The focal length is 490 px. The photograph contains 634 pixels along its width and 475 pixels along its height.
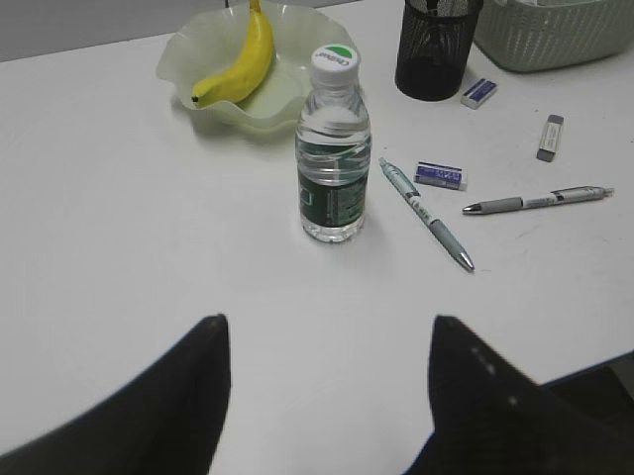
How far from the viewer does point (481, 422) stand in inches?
3.40

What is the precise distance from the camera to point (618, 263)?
0.418m

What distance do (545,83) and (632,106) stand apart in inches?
3.74

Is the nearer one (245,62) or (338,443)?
(338,443)

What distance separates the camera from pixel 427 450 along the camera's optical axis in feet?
1.061

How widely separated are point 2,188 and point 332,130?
0.345 meters

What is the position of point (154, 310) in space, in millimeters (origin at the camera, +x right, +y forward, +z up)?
(-131, 392, -73)

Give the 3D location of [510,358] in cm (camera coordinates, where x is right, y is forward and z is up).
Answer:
(14.4, 36.6, -10.4)

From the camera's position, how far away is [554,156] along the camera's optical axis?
1.636 feet

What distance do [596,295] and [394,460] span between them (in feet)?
0.706

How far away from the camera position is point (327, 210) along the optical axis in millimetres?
395

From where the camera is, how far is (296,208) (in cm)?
45.9

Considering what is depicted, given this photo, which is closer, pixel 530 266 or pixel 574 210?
pixel 530 266

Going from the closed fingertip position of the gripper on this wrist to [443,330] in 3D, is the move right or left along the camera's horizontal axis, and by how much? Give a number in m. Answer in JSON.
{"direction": "right", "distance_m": 0.026}

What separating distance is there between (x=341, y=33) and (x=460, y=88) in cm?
15.3

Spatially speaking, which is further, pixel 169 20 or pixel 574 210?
pixel 169 20

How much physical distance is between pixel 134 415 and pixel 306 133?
28.8cm

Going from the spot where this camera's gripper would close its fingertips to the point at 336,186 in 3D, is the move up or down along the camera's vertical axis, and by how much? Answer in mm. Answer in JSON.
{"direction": "up", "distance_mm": 57}

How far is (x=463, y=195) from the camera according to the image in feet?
1.537

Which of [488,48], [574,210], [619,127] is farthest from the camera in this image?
[488,48]

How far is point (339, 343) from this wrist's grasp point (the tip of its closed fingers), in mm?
261

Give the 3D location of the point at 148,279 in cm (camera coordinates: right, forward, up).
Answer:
(-14.2, 41.0, -5.0)

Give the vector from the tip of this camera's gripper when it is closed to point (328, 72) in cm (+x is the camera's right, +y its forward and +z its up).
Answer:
(0.5, 19.3, 12.6)

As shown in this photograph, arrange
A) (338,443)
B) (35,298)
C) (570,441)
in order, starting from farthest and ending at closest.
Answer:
1. (35,298)
2. (338,443)
3. (570,441)

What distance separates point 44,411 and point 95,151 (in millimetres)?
265

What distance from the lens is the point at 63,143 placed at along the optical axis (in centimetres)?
51.6

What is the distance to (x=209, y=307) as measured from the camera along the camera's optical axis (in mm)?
393
